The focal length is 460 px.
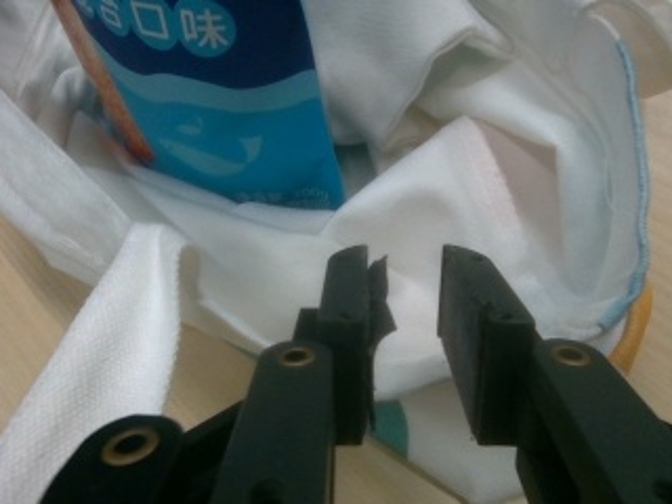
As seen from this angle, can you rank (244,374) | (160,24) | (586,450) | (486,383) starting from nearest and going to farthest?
(586,450) < (486,383) < (160,24) < (244,374)

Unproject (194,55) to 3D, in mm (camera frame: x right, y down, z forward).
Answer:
(-38, -53, 126)

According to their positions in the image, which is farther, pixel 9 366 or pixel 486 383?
pixel 9 366

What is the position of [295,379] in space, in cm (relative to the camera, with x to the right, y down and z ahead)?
(-0.6, 1.8, 6.5)

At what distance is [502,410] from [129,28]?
13.1 cm

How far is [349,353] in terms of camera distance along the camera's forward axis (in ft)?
0.246

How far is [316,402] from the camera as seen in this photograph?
2.37 inches

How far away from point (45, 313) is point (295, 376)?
17.1 centimetres

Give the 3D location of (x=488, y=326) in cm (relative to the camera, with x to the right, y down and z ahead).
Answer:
(2.5, 1.2, 7.2)

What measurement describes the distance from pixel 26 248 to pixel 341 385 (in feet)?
0.647

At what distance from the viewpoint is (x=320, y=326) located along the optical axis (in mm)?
76

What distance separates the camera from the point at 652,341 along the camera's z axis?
0.527 feet

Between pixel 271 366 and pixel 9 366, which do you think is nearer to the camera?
pixel 271 366

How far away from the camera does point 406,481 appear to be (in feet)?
0.478

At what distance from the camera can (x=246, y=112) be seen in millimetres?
141

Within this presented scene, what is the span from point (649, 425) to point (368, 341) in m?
0.041

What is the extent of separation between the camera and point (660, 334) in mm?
162

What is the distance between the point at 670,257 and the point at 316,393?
0.183m

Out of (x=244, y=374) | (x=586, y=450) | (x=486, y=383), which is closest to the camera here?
(x=586, y=450)

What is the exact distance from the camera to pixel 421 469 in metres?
0.147

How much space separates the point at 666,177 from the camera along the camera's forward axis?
0.654ft

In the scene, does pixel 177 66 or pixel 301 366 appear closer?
pixel 301 366
